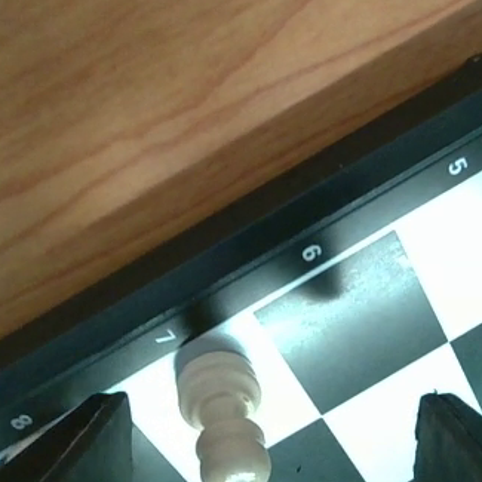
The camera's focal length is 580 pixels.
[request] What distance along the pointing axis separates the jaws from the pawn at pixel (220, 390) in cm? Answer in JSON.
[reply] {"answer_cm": 1}
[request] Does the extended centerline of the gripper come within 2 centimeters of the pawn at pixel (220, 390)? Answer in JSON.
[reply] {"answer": true}
